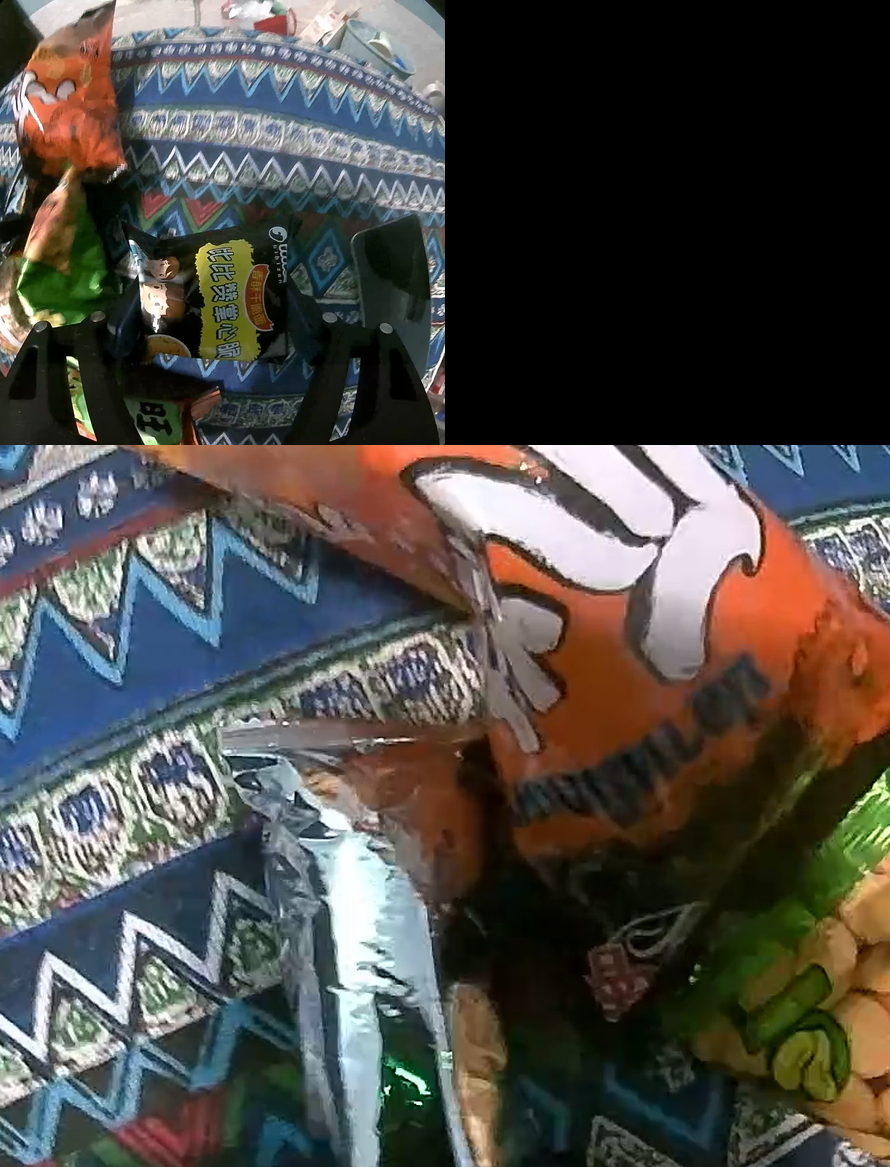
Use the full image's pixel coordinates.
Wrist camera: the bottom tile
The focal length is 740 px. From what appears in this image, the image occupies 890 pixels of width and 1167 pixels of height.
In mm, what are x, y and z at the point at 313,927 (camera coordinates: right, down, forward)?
(-19, 17, 102)

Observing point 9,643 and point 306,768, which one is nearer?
point 306,768

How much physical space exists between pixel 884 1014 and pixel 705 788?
0.153 ft

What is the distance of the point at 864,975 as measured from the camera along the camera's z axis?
0.326ft

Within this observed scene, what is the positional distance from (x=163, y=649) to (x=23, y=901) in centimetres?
5.9

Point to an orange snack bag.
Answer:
(587,533)

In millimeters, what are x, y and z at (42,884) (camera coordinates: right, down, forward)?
(-77, 12, 125)

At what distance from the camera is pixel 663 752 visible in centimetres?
9.0

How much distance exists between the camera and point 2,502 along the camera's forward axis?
0.144 metres

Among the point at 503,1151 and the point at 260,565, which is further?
the point at 260,565

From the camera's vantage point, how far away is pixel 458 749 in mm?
125

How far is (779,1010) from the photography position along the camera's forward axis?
0.111m

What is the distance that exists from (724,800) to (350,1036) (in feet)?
0.199

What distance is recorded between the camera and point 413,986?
3.87 inches

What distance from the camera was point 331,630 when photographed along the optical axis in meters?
0.152

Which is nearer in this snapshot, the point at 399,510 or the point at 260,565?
the point at 399,510

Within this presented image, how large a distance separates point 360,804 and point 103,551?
0.320ft

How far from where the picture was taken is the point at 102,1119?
110mm
